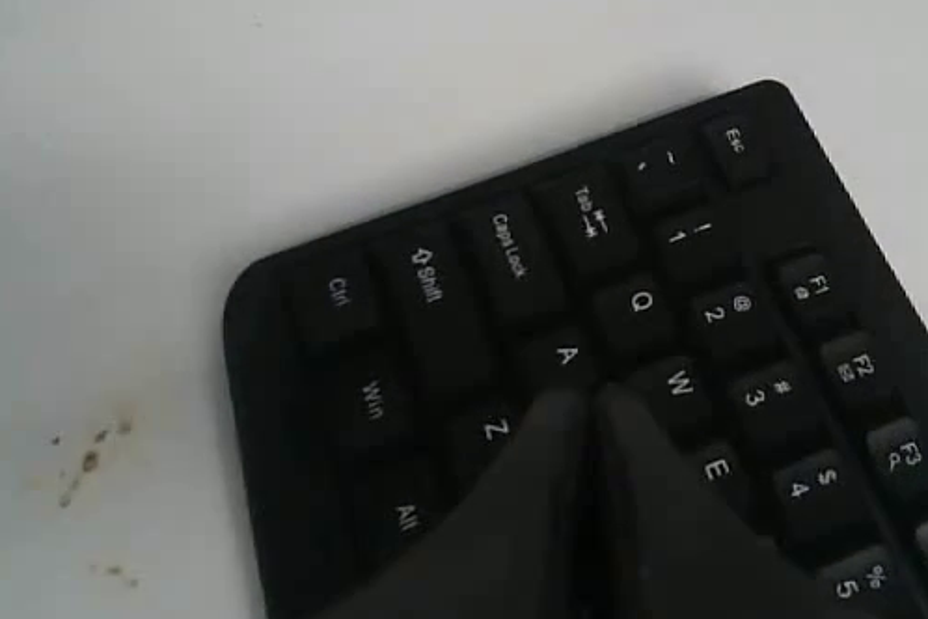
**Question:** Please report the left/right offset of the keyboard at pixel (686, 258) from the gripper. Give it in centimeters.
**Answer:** Right: 2.3 cm.

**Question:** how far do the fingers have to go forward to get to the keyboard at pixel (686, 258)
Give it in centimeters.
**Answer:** ~8.5 cm.

